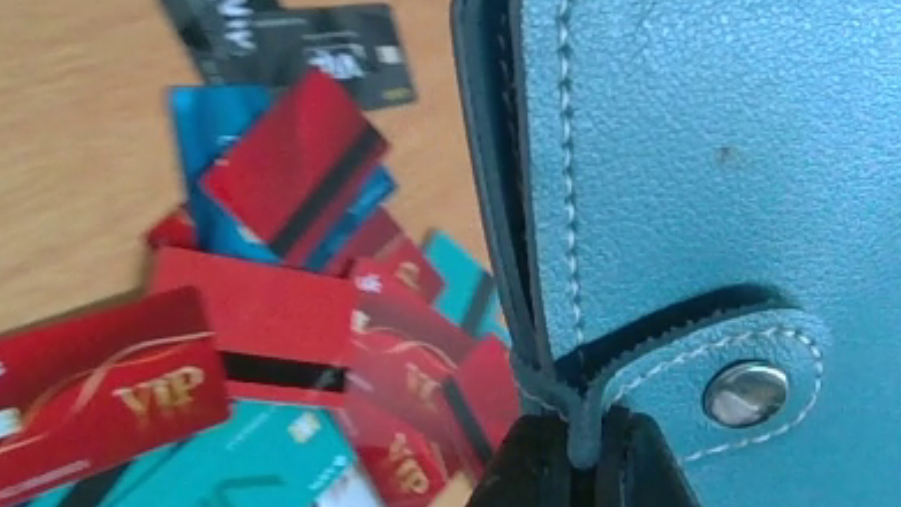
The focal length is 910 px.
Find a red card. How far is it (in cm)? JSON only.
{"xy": [58, 402], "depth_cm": 31.0}
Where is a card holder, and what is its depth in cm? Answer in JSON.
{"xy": [745, 88], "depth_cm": 9.1}
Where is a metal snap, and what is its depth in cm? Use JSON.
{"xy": [750, 390], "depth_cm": 10.6}
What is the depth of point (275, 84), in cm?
40.3
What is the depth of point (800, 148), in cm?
9.7
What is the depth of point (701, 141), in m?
0.09
